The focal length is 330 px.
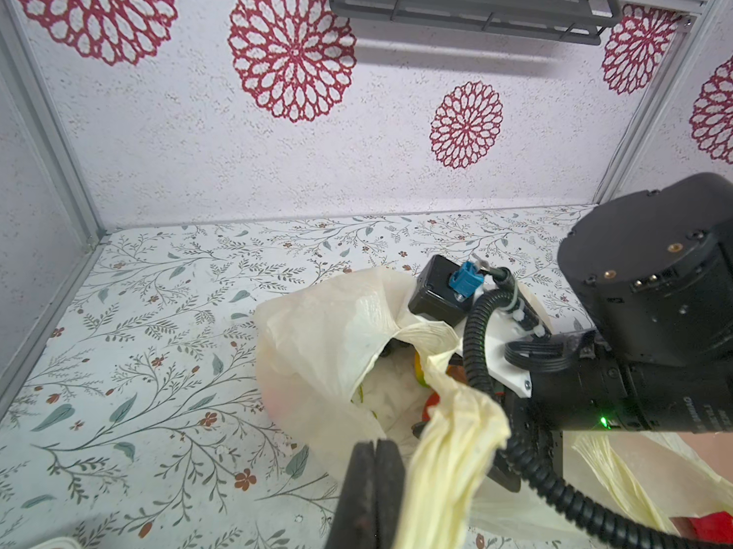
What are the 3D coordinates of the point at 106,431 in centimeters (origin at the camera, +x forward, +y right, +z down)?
(33.9, -25.5, 14.5)

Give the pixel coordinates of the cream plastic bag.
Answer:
(324,345)

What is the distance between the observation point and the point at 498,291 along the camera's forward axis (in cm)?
20.0

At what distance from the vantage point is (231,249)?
573 mm

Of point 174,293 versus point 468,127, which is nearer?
point 174,293

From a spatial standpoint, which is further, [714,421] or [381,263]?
[381,263]

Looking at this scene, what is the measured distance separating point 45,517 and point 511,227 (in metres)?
0.751

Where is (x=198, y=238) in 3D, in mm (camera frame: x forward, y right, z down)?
(588, -290, -59)

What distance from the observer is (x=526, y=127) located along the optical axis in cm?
73.0

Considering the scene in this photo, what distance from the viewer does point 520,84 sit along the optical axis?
2.191 ft

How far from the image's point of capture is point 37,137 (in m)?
0.498

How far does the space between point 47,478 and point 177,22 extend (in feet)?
1.792

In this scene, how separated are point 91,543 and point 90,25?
0.583 metres

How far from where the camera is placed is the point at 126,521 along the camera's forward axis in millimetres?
286

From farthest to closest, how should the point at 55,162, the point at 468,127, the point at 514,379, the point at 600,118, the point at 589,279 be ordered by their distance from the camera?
the point at 600,118
the point at 468,127
the point at 55,162
the point at 514,379
the point at 589,279

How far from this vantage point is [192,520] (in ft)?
0.949

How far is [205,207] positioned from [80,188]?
185 mm

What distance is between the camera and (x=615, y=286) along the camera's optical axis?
0.127m
